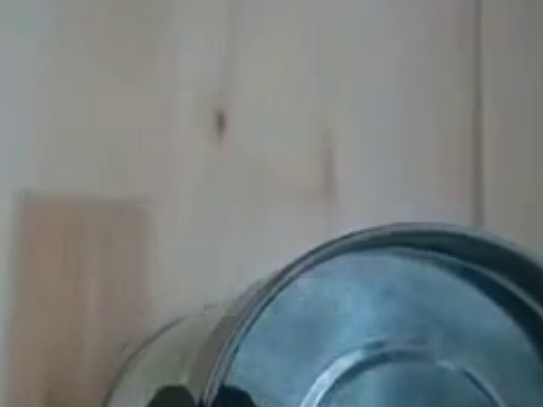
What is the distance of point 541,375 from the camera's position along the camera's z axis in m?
0.136

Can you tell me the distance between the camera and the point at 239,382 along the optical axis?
0.115 m

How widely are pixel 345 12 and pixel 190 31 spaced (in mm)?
47

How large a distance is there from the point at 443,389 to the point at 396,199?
0.102m

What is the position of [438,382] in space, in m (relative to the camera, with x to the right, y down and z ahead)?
(0.027, 0.029, 0.128)

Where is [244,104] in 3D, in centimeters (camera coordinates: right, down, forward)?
(-0.8, -2.8, 22.2)

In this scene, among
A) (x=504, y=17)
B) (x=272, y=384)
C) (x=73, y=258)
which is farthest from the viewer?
(x=504, y=17)

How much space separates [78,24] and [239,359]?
134mm

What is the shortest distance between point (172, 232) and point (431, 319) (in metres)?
0.092

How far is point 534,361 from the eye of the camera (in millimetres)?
136

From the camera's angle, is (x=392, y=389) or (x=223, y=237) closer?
(x=392, y=389)

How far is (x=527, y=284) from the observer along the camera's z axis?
13.5 centimetres

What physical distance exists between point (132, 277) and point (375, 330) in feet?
0.293

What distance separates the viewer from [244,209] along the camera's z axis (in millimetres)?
212

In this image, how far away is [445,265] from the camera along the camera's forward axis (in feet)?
0.436

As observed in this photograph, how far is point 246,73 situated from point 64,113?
0.054 metres

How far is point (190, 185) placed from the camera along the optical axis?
0.689 feet

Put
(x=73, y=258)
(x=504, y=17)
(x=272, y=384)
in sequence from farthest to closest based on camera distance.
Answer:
(x=504, y=17), (x=73, y=258), (x=272, y=384)

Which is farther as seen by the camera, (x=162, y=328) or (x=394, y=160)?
(x=394, y=160)

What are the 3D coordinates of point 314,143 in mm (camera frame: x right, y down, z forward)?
(11, -16, 224)

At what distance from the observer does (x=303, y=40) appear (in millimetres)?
233

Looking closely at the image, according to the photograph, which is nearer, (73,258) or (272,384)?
(272,384)

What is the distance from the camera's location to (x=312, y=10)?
0.237 meters
